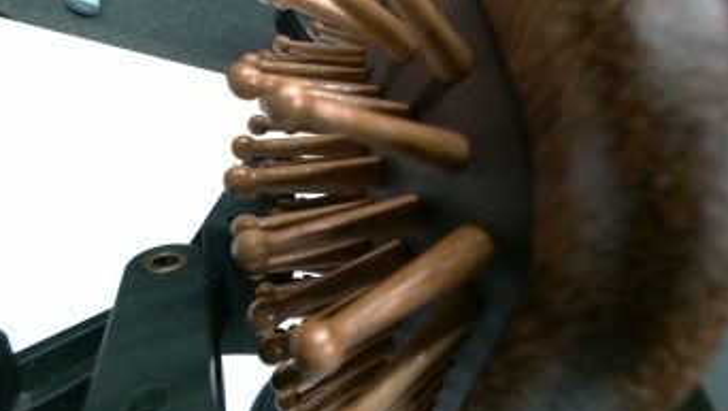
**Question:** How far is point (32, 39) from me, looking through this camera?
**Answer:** 0.258 m

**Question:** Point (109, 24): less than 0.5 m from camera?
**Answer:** nope

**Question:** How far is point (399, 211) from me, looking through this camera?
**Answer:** 0.072 m

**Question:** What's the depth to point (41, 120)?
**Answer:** 0.230 m

